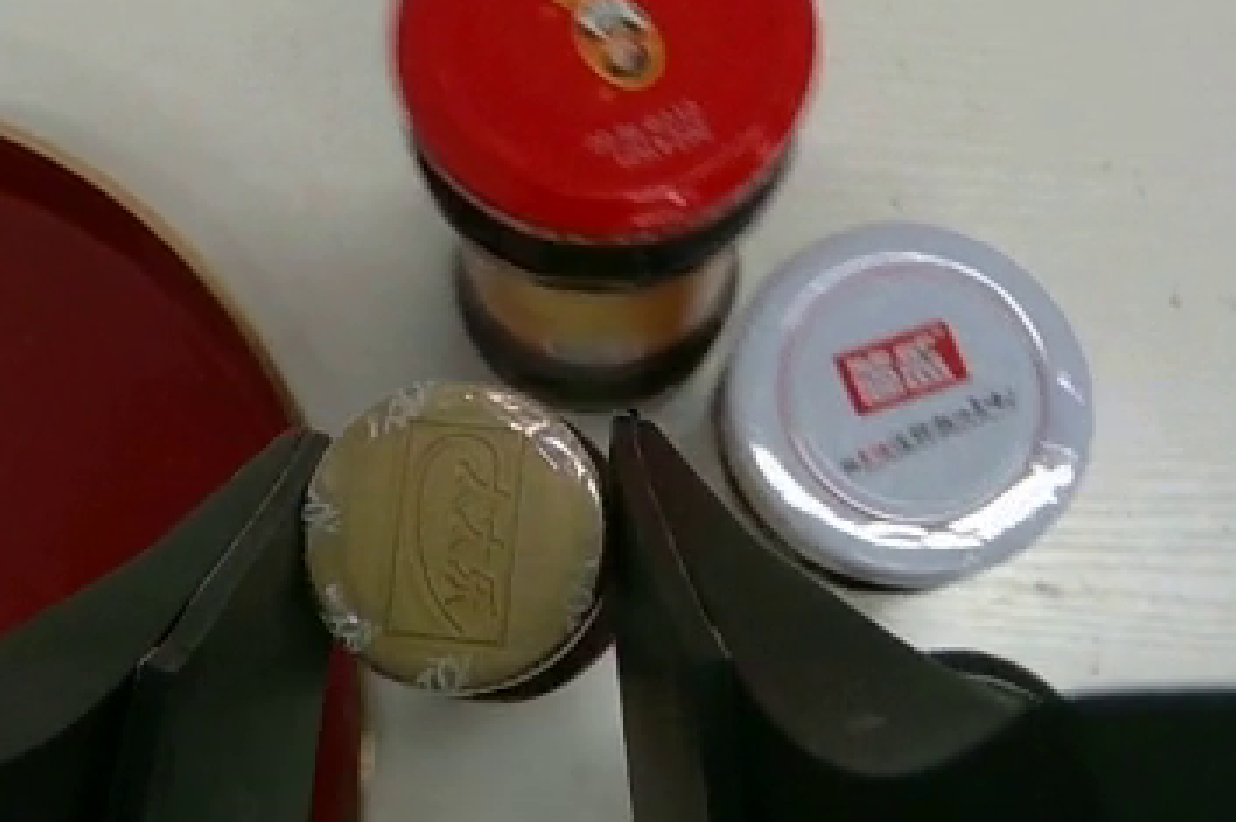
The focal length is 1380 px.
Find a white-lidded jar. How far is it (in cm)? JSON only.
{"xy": [905, 390], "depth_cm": 23.2}
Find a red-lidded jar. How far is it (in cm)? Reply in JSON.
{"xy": [607, 15], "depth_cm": 21.2}
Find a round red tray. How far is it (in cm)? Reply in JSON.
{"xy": [40, 390], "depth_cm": 33.2}
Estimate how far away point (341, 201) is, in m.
0.348
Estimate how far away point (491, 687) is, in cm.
11.8
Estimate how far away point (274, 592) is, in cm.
10.8
